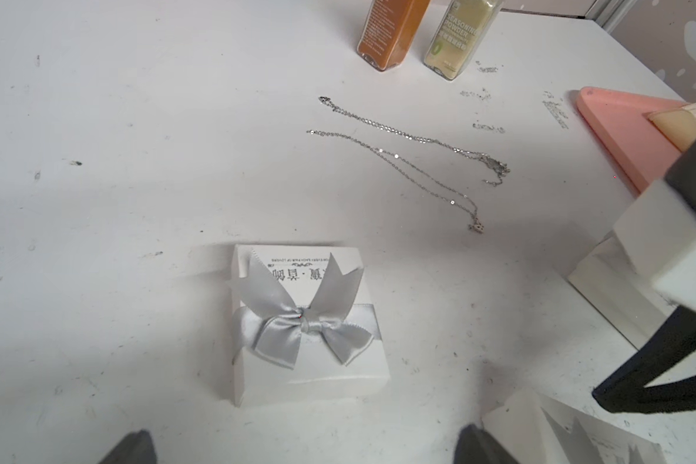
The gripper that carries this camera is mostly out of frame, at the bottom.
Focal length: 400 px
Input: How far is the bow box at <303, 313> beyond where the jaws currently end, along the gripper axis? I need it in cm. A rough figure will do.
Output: 10
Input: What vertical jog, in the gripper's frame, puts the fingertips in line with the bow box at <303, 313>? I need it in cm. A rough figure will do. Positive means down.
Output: 4
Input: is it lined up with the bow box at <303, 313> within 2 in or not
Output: Yes.
